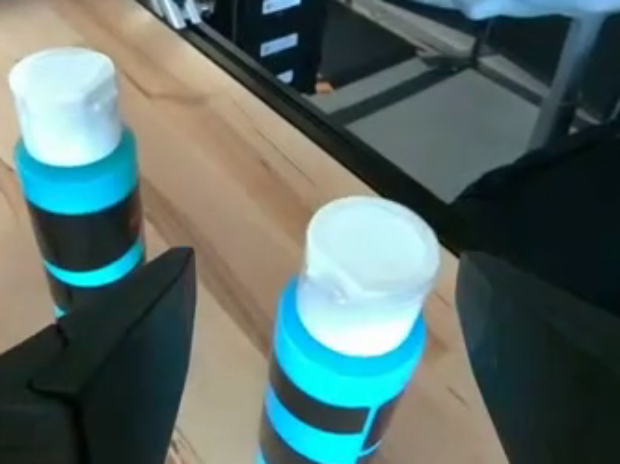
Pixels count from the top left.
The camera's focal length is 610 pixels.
1. Answer false or true: in the wrist camera view, the gripper is to the right of the white-capped blue bottle at pixel (77, 148).
True
2. Suppose you trimmed away the left half of the picture. Would most of the white-capped blue bottle at pixel (77, 148) remain?
No
